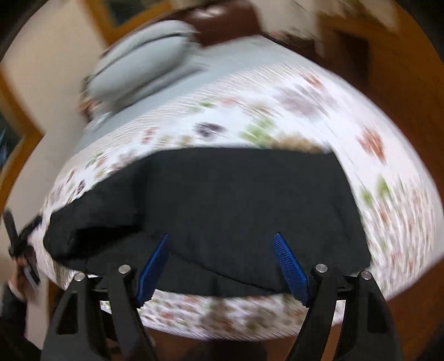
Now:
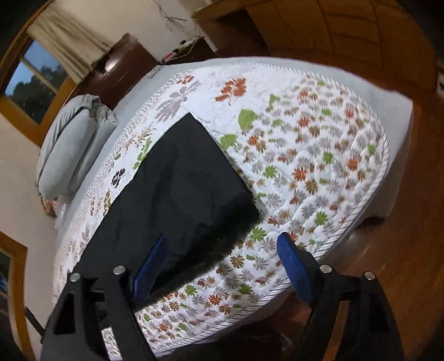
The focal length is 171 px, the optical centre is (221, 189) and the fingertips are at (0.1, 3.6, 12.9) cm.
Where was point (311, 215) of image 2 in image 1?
[382, 279]
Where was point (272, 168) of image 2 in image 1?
[387, 246]
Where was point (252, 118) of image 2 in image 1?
[386, 193]
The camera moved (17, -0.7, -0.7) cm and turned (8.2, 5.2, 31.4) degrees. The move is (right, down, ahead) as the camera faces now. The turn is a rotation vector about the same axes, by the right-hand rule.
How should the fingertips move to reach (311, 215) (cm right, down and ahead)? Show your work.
Match in image 1: (382, 279)
Lens distortion: too large to triangulate
Estimated depth: about 13.8 cm
Right of the camera: about 8.1 cm
Down from the camera: about 2.3 cm
Offset = (right, down, depth) - fingertips = (8.1, 2.3, 13.8) - (0.1, 3.6, 12.9) = (8.0, -1.3, 0.9) cm
Would the fingertips close on that exact spot? no
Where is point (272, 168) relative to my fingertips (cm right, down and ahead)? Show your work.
Match in image 1: (387, 246)
Lens distortion: too large to triangulate
Estimated depth: about 16.2 cm
Right of the camera: about 5.0 cm
Down from the camera: about -2.0 cm
Offset = (right, down, depth) - fingertips = (5.0, -2.0, 16.2) - (0.1, 3.6, 12.9) = (4.9, -5.6, 3.3) cm
Would the fingertips close on that exact spot? no
